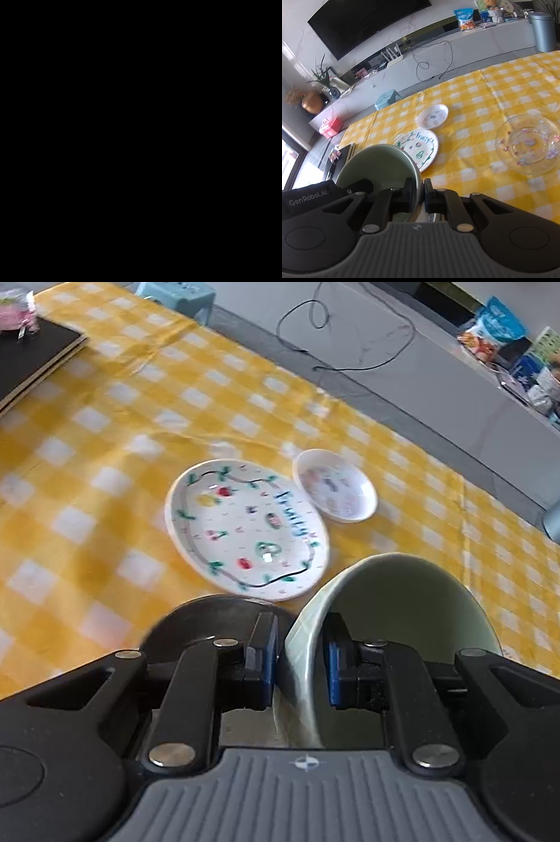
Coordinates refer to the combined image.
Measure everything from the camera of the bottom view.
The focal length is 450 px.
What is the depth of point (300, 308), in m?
1.436
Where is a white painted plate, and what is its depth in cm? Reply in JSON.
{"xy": [245, 527], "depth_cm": 37.5}
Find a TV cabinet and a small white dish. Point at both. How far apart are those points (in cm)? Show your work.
TV cabinet: pixel (363, 314), depth ≈ 140.9 cm
Small white dish: pixel (334, 483), depth ≈ 47.2 cm
Difference across the image ≈ 67.6 cm
Depth difference = 140.9 - 47.2 = 93.7 cm
Total distance = sqrt(difference across the image^2 + depth difference^2) = sqrt(67.6^2 + 93.7^2) = 115.5 cm
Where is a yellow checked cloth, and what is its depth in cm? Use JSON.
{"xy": [32, 524], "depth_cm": 28.4}
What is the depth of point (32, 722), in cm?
6.0
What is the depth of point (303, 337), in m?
1.503
